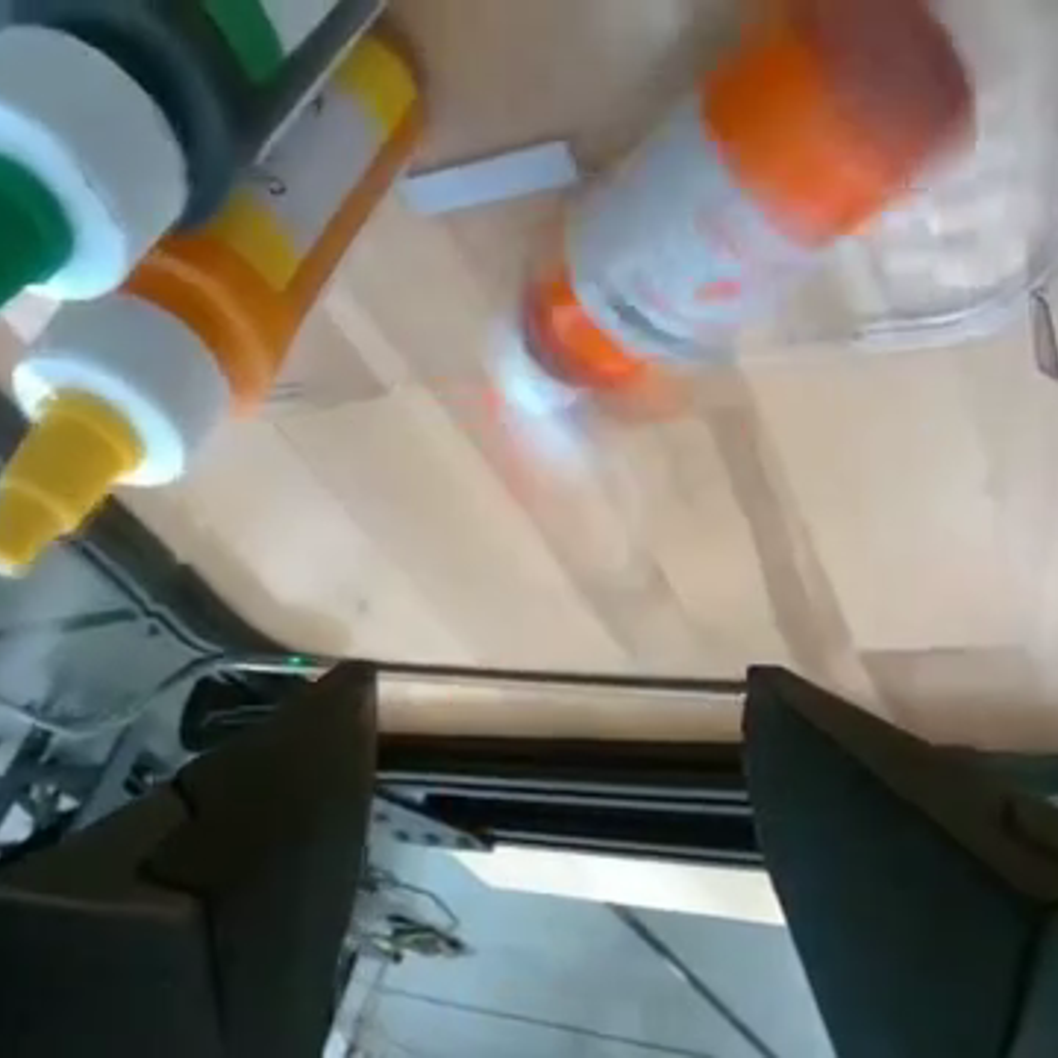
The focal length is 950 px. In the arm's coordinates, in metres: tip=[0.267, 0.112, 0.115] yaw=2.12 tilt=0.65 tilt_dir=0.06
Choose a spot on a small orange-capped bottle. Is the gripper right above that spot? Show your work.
Small orange-capped bottle: pixel (753, 177)
Going straight down, the gripper lands at: (698, 269)
Offset right in the picture ≈ 0.006 m
Offset up in the picture ≈ 0.019 m
Picture right, in the arm's axes = (cos(yaw), sin(yaw)) = (cos(2.12), sin(2.12)) = (-0.522, 0.853)
Picture up, in the arm's axes = (-sin(yaw), cos(yaw)) = (-0.853, -0.522)
Move = offset right * picture right + offset up * picture up = 0.006 * (-0.522, 0.853) + 0.019 * (-0.853, -0.522) = (-0.019, -0.005) m
Goal = tip + move = (0.267, 0.112) + (-0.019, -0.005) = (0.248, 0.107) m
Length of the move = sqrt((-0.019)^2 + (-0.005)^2) = 0.01965 m
Lined up (within 0.02 m)? 0.01965 < 0.02, so yes
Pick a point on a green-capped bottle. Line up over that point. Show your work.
Green-capped bottle: pixel (1, 177)
Going straight down, the gripper lands at: (698, 269)
Offset right in the picture ≈ -0.070 m
Offset up in the picture ≈ 0.043 m
Picture right, in the arm's axes = (cos(yaw), sin(yaw)) = (cos(2.12), sin(2.12)) = (-0.522, 0.853)
Picture up, in the arm's axes = (-sin(yaw), cos(yaw)) = (-0.853, -0.522)
Move = offset right * picture right + offset up * picture up = -0.070 * (-0.522, 0.853) + 0.043 * (-0.853, -0.522) = (0.000, -0.082) m
Goal = tip + move = (0.267, 0.112) + (0.000, -0.082) = (0.267, 0.030) m
Length of the move = sqrt(0.000^2 + (-0.082)^2) = 0.082 m
Lined up before the move (within 0.02 m)? 0.082 >= 0.02, so no
